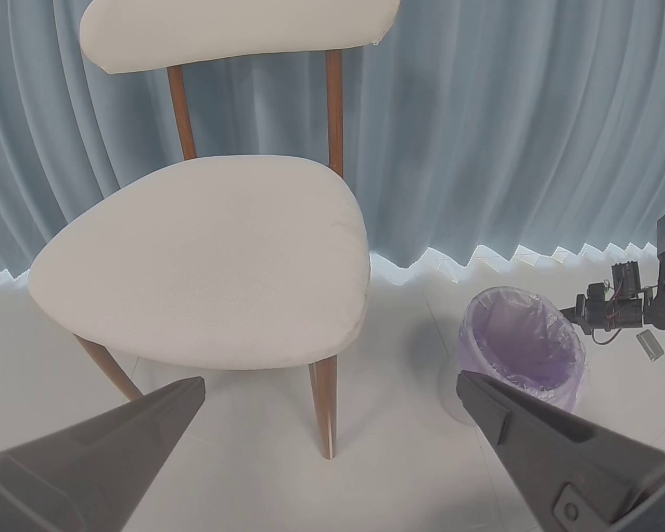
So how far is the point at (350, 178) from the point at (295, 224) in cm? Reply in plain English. Going straight from the point at (350, 178) to the point at (295, 224) covers 35 cm.
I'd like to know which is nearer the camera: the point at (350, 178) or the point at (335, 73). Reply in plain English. In the depth comparison of the point at (350, 178) and the point at (335, 73), the closer one is the point at (335, 73).
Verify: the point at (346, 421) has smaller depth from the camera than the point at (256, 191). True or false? False
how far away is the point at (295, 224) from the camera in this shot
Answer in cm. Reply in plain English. The point at (295, 224) sits 29 cm from the camera.
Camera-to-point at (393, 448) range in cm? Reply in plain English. Measured from the camera, the point at (393, 448) is 49 cm away.
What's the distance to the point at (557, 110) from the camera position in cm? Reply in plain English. The camera depth at the point at (557, 110) is 52 cm.
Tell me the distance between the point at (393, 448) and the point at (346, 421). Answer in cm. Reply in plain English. The estimated distance from the point at (346, 421) to the point at (393, 448) is 11 cm.
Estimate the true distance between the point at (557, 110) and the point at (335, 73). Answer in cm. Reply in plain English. Between the point at (557, 110) and the point at (335, 73), the distance is 62 cm.
